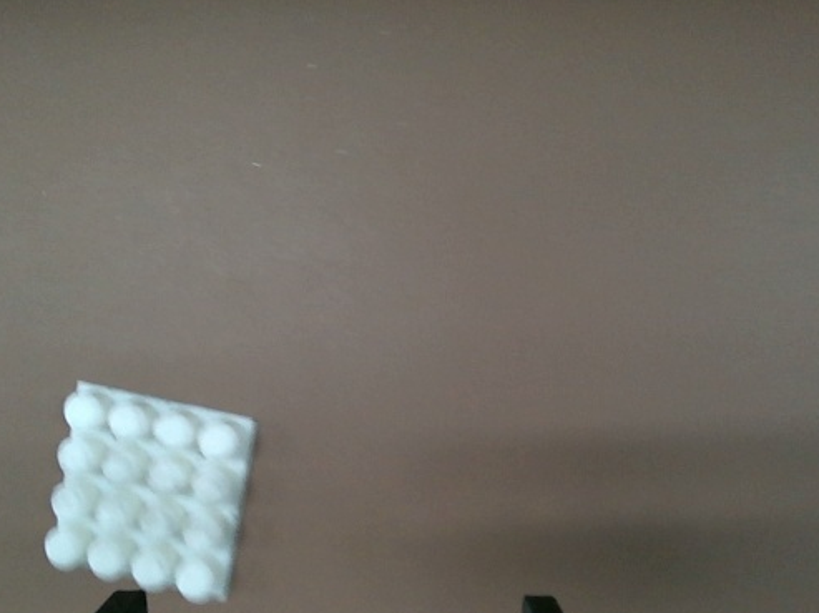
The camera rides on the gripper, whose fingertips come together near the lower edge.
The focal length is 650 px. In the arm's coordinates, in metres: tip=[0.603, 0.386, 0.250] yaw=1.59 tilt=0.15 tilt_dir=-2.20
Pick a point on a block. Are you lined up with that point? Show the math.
Block: at (148, 497)
Spot straight below the gripper: (412, 455)
Offset right in the picture ≈ -0.179 m
Offset up in the picture ≈ -0.028 m
Picture right, in the arm's axes = (cos(yaw), sin(yaw)) = (cos(1.59), sin(1.59)) = (-0.019, 1.000)
Picture up, in the arm's axes = (-sin(yaw), cos(yaw)) = (-1.000, -0.019)
Move = offset right * picture right + offset up * picture up = -0.179 * (-0.019, 1.000) + (-0.028) * (-1.000, -0.019) = (0.031, -0.178) m
Target = tip + move = (0.603, 0.386) + (0.031, -0.178) = (0.634, 0.208) m
Length of the move = sqrt(0.031^2 + (-0.178)^2) = 0.181 m
Lined up (within 0.02 m)? 0.181 >= 0.02, so no
